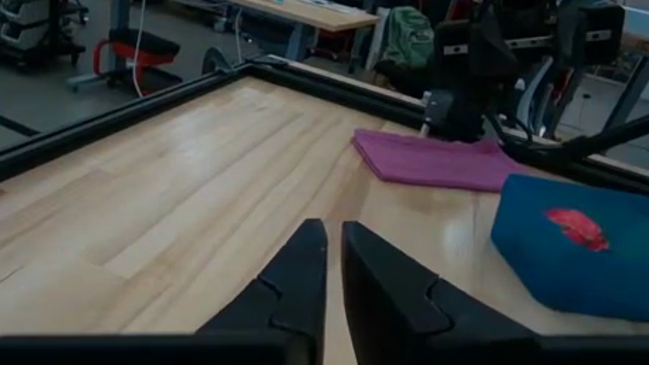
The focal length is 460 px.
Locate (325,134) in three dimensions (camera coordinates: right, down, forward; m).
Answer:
(0.001, -0.066, 0.623)

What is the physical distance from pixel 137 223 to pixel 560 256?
34.1 centimetres

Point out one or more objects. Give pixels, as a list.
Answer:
- tupperware [628,246]

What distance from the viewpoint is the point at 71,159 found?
1.351 ft

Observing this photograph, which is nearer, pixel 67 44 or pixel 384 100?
pixel 384 100

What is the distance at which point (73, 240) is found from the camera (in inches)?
12.65

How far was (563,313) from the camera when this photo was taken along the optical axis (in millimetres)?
399

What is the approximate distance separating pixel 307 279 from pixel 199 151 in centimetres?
43.9

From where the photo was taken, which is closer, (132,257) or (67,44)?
(132,257)

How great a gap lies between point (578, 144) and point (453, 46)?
0.926ft

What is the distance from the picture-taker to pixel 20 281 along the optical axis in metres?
0.28

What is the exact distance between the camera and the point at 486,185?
58.5cm

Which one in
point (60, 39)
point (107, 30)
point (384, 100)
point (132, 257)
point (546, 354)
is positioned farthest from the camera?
point (107, 30)

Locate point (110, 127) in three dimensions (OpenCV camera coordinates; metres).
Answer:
(-0.232, -0.060, 0.477)

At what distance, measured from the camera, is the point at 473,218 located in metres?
0.51

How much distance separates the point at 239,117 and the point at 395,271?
547mm

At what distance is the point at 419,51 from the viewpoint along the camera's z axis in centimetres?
323.4

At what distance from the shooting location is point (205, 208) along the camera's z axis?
398mm
